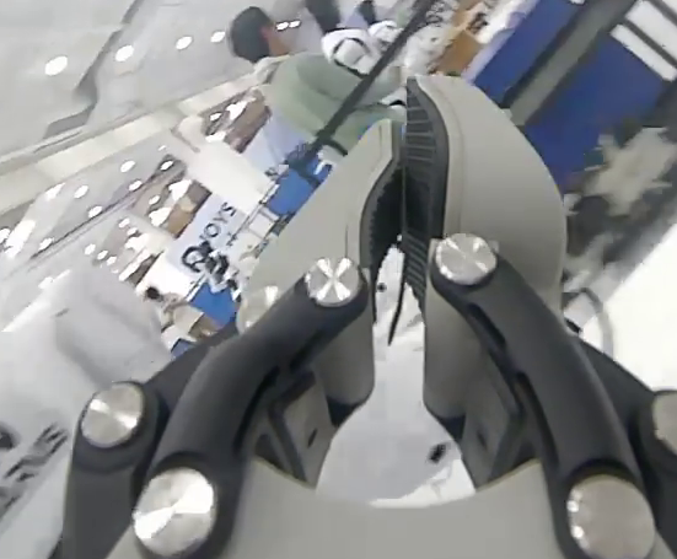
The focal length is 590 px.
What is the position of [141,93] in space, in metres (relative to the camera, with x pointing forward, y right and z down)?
(6.797, -2.256, -2.130)

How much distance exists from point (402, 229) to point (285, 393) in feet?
0.145

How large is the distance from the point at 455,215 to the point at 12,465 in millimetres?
331

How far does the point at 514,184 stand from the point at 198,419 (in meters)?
0.061

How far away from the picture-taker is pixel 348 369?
0.091 meters

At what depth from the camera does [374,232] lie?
0.327 ft

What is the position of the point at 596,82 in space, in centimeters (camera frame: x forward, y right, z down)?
(153.1, 75.0, -53.4)

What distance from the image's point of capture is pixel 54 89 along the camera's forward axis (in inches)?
234.26

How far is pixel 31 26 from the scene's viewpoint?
494.4 centimetres

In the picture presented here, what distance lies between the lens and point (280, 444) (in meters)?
0.084

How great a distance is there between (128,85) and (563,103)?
19.958ft

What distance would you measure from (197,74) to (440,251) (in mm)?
7387

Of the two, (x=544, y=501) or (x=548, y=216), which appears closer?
(x=544, y=501)

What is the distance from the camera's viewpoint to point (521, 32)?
1642 mm

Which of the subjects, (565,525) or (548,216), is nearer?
(565,525)

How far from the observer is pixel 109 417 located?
7.8 centimetres

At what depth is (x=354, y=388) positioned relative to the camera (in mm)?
96

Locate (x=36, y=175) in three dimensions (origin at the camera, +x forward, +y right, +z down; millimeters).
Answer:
(6102, -3037, -1028)

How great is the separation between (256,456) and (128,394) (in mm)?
18

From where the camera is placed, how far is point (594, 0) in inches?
51.43
